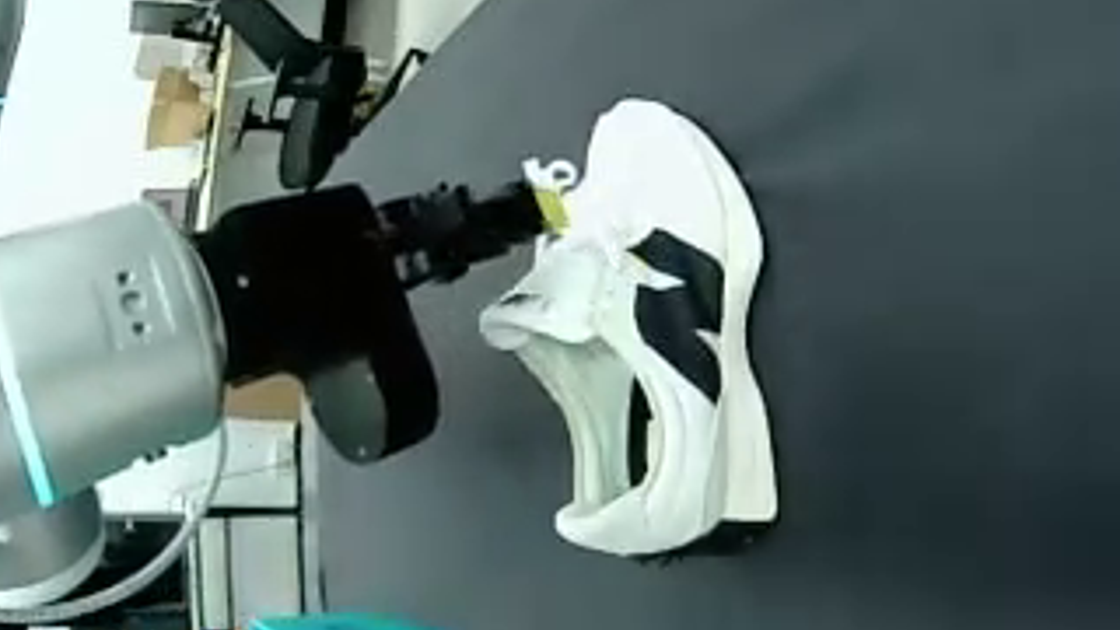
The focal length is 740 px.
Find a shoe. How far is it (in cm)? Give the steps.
Position in the image: (624, 316)
Endpoints: (485, 337), (747, 323)
Size in pixels = √((747 − 485)² + (337 − 323)²) = 262 px
Physical size ≈ 15.3 cm
Depth = focal length × physical size / size in pixels = 740 × 15.3 / 262 = 43.2 cm
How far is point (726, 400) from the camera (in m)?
0.410
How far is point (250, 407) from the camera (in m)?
2.540
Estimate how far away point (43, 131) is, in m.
2.918
